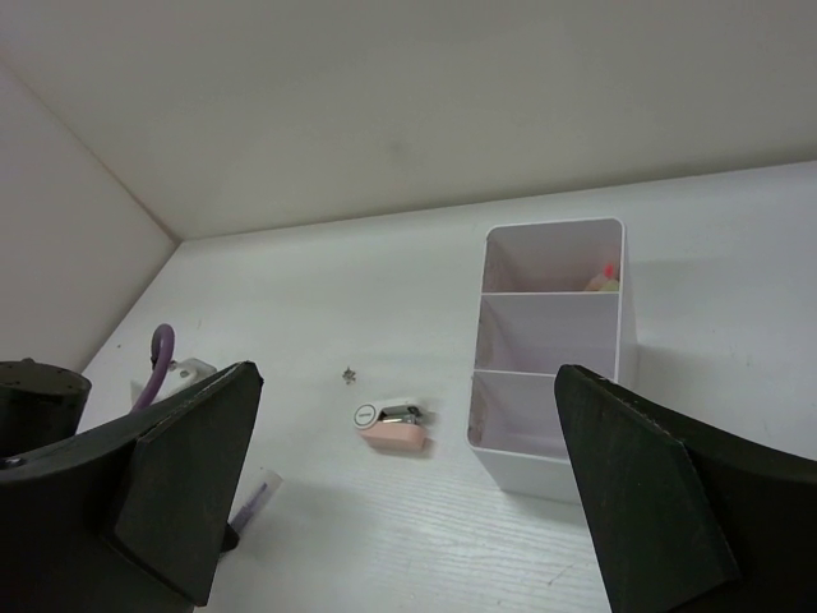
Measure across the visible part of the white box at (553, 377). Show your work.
Actual size ≈ 19.2 cm
Edges: (542, 495), (569, 221)
Size in pixels = sqrt((569 - 542)^2 + (495 - 221)^2) = 275 px
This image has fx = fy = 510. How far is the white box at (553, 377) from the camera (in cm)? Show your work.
Distance from the camera = focal length * actual size / size in pixels = 510 * 19.2 / 275 = 35.6 cm
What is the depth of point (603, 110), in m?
0.497
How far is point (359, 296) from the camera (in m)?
0.598
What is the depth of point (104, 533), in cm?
7.6
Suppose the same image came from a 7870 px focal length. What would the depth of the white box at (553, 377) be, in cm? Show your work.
Distance from the camera = focal length * actual size / size in pixels = 7870 * 19.2 / 275 = 549.5 cm
